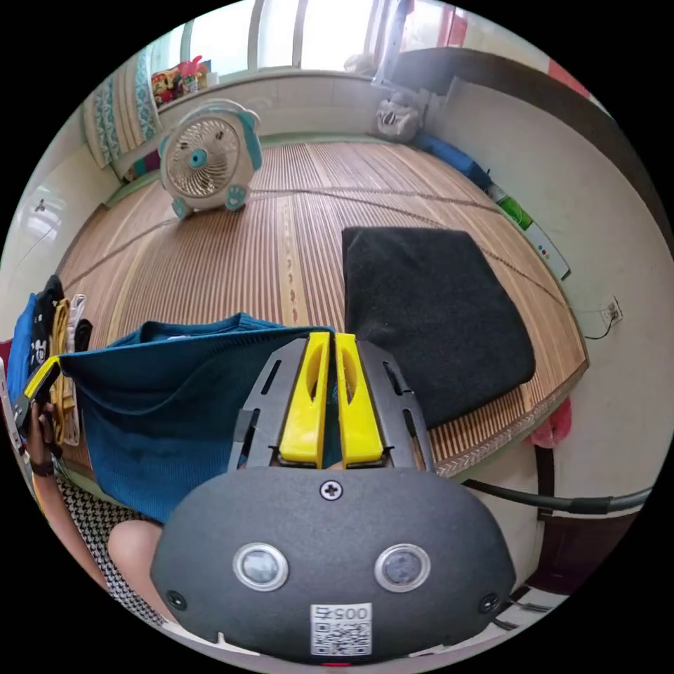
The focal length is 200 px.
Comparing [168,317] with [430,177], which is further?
[430,177]

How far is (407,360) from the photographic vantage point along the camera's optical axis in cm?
25.4

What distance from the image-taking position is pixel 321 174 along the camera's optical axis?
0.536 meters

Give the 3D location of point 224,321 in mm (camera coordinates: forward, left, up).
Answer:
(281, 185, 31)

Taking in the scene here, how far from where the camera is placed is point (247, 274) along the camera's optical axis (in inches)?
13.44

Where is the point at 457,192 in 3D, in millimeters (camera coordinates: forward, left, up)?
(585, -483, 606)

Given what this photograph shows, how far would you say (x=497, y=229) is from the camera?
502 millimetres

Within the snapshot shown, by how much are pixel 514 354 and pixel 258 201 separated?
2.324 ft

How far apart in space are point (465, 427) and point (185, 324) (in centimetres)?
51.0

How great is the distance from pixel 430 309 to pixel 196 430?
39.3 cm

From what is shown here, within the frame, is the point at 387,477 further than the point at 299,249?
No

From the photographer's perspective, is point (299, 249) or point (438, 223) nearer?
point (299, 249)

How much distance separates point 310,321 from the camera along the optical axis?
1.023 ft

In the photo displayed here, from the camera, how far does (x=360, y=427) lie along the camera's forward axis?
69 mm

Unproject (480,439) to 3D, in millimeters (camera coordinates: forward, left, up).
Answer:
(255, -237, -166)

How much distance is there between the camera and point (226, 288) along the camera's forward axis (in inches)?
12.85

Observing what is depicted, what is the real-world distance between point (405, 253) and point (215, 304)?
35.5cm

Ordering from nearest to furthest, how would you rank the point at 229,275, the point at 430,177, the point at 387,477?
1. the point at 387,477
2. the point at 229,275
3. the point at 430,177

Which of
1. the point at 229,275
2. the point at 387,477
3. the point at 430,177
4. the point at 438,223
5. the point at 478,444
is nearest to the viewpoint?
the point at 387,477

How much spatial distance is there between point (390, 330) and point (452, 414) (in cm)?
14.6

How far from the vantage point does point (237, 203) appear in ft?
1.325

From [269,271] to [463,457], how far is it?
1.547 ft

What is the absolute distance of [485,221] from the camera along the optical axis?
1.679 ft
